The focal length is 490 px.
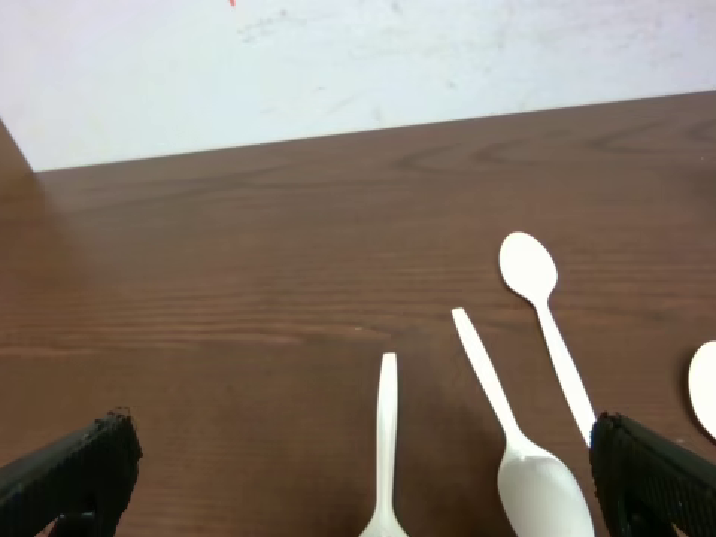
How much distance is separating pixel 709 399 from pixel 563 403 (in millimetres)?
72

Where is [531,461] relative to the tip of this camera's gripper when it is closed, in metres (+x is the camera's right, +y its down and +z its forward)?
(0.087, 0.062, 0.143)

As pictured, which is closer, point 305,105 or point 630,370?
point 630,370

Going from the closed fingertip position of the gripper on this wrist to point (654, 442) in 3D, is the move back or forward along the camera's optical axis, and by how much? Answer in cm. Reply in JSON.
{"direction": "back", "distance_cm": 1.7}

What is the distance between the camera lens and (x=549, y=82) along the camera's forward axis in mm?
536

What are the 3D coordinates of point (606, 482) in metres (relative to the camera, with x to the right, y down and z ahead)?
(0.046, 0.040, 0.089)

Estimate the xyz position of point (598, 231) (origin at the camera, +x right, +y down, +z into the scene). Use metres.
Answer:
(0.188, -0.029, 0.377)

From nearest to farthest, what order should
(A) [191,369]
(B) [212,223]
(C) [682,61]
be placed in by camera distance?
(A) [191,369] → (B) [212,223] → (C) [682,61]

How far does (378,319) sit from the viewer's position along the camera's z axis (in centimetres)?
34.0

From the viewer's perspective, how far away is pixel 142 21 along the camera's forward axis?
1.701 ft

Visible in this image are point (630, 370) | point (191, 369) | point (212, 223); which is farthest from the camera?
point (212, 223)

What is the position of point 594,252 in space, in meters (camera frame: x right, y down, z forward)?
(0.176, -0.012, 0.360)

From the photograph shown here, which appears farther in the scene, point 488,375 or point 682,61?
point 682,61

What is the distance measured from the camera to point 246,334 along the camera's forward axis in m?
0.350

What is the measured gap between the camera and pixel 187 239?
0.466m

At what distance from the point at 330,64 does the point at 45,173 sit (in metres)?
0.423

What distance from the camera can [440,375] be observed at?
295 millimetres

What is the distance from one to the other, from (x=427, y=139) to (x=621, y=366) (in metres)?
0.349

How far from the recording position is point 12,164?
620 millimetres

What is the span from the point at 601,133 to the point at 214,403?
45.7 cm

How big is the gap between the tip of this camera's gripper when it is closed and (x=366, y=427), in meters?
0.188

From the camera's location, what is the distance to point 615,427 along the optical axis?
0.086 metres

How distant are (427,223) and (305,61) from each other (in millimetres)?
250

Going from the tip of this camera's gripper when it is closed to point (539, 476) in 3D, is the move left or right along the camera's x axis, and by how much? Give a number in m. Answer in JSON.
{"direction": "right", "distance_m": 0.087}

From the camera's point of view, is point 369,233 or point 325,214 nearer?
point 369,233

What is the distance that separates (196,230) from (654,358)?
395 mm

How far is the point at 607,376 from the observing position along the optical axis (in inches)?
10.86
